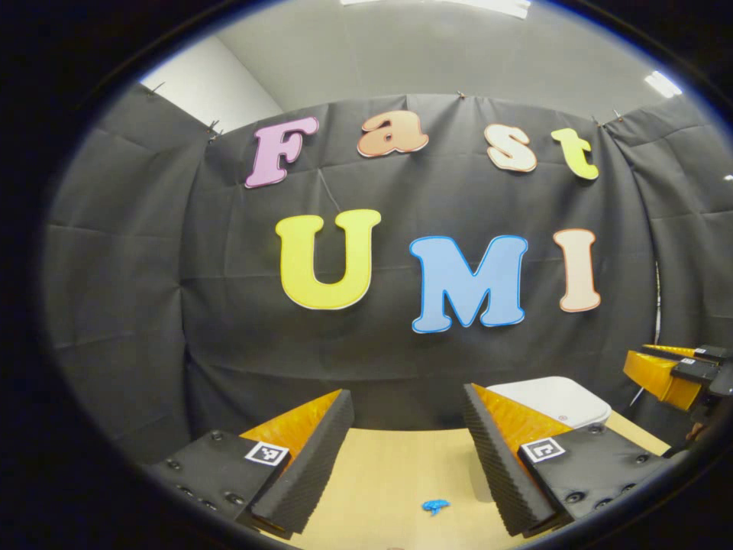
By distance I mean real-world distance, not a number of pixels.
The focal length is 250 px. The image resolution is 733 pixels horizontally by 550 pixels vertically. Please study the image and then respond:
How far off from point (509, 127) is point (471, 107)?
0.640ft

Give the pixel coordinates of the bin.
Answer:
(557,401)

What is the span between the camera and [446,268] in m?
0.69

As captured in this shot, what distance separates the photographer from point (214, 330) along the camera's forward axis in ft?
2.58

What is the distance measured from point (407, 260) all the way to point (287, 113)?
0.98 metres

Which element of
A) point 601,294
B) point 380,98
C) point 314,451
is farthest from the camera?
point 380,98

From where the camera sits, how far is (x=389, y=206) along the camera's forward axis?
74.8 centimetres

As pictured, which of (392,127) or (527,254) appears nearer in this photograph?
(527,254)

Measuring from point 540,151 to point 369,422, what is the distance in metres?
1.34

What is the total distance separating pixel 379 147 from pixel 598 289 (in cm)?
103.4

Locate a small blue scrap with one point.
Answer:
(436, 506)

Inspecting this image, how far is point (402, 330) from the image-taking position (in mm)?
702

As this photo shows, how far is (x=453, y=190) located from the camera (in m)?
0.72

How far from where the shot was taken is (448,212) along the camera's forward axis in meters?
0.72

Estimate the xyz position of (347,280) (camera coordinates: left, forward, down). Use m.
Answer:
(0.056, 0.726, 0.019)

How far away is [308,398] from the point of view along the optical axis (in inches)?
28.72

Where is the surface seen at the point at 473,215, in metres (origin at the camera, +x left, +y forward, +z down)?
(-0.338, 0.707, -0.223)

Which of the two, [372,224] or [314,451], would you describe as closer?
[314,451]

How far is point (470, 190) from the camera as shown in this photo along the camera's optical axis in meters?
0.71
